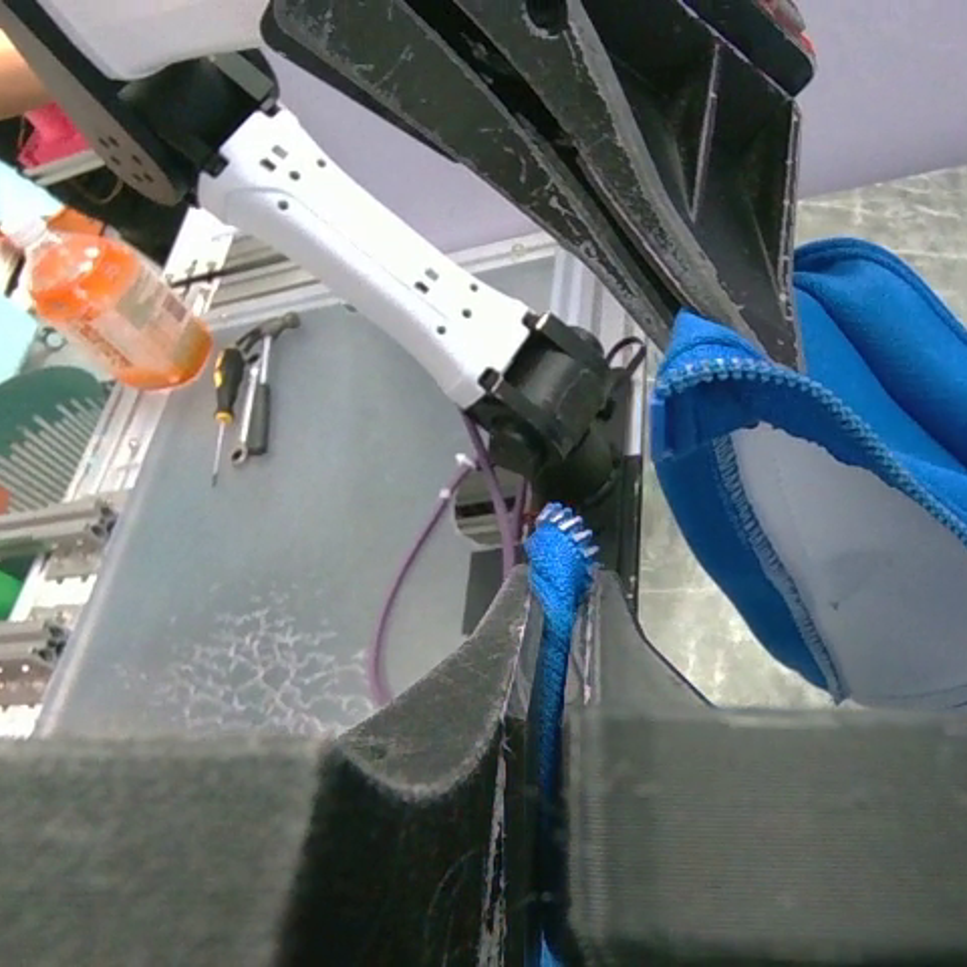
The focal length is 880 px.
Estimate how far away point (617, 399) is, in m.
0.677
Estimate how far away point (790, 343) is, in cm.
16.2
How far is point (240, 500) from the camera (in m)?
0.763
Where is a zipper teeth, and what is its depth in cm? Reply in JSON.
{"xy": [702, 371], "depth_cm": 13.7}
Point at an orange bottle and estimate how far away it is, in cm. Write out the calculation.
Pixel: (109, 303)
Edge pixels: (70, 339), (139, 255)
Size in the image = sqrt((139 - 70)^2 + (339 - 255)^2) = 109 px
Physical size: about 10.0 cm
Distance = focal length * physical size / size in the image = 880 * 10.0 / 109 = 80.7 cm
